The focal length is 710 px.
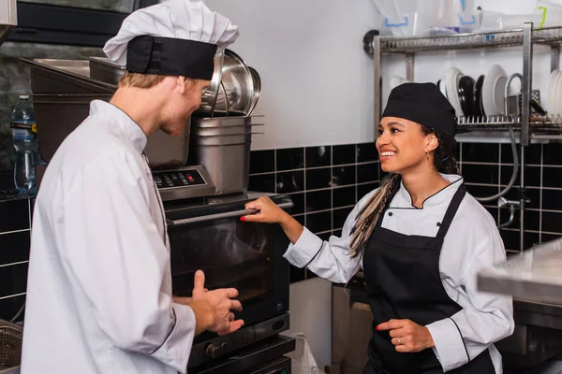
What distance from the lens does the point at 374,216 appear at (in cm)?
242

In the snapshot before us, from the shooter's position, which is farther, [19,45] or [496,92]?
[496,92]

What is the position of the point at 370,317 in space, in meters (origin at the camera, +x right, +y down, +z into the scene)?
(0.41, 0.61, 3.30)

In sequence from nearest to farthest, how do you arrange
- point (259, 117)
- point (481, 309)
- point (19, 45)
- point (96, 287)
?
point (96, 287) < point (481, 309) < point (19, 45) < point (259, 117)

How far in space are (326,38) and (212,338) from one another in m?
1.78

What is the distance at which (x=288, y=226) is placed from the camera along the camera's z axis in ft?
8.00

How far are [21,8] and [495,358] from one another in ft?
6.49

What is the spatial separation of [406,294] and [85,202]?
1.16 m

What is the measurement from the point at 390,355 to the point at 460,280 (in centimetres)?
34

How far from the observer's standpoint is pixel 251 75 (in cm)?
255

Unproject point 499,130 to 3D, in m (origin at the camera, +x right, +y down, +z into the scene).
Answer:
(1.03, -0.27, 3.35)

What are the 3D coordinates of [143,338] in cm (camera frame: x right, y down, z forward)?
(-29, 32, 151)

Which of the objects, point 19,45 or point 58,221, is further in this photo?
point 19,45

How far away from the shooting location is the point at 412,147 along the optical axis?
227 cm

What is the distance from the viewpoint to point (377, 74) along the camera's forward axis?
367cm

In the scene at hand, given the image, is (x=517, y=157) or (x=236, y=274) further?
(x=517, y=157)

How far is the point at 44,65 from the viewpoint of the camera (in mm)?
2238

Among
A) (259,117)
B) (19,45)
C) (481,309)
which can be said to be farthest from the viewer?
(259,117)

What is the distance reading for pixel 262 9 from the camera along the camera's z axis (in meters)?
3.13

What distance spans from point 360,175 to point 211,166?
1528 mm

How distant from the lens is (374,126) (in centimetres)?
378

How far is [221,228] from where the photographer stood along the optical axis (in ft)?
7.58

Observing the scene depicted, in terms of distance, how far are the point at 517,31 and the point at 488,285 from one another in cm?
237
